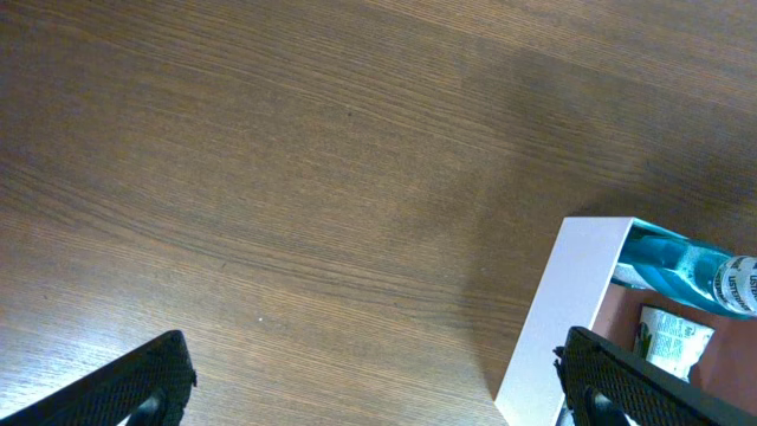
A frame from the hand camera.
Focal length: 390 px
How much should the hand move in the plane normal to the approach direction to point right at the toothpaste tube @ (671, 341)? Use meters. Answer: Right: 0.257 meters / down: 0.176 meters
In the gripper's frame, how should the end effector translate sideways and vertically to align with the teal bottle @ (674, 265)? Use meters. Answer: Right: 0.183 meters / down: 0.060 meters
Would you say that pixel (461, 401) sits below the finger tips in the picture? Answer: Yes
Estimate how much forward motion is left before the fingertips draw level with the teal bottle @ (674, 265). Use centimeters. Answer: 12.6 centimeters
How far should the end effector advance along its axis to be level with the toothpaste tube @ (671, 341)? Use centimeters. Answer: 18.1 centimeters
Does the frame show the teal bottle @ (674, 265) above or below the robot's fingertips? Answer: Above
